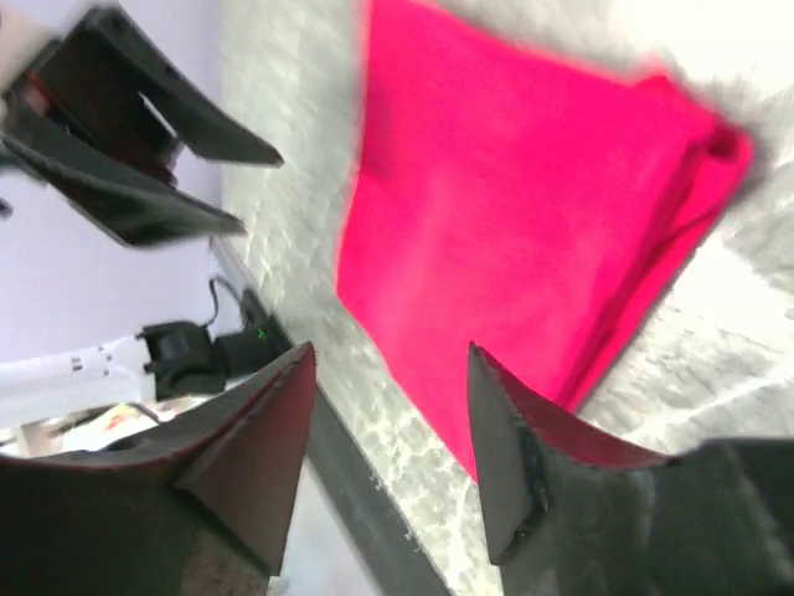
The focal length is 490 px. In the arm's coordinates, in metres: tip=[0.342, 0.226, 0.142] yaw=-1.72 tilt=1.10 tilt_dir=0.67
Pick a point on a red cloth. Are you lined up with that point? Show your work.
Red cloth: at (536, 193)
Spot straight below the gripper: (592, 310)
Gap right in the picture ≈ -0.031 m
Gap up in the picture ≈ 0.048 m
Picture right, in the arm's axes = (cos(yaw), sin(yaw)) = (cos(-1.72), sin(-1.72)) = (-0.149, -0.989)
Picture up, in the arm's axes = (-sin(yaw), cos(yaw)) = (0.989, -0.149)
Move = gap right × picture right + gap up × picture up = -0.031 × (-0.149, -0.989) + 0.048 × (0.989, -0.149) = (0.052, 0.024) m
Target = tip + move = (0.342, 0.226) + (0.052, 0.024) = (0.394, 0.250) m
Length of the move = √(0.052² + 0.024²) = 0.057 m
Lined up (within 0.02 m)? 0.057 ≥ 0.02, so no
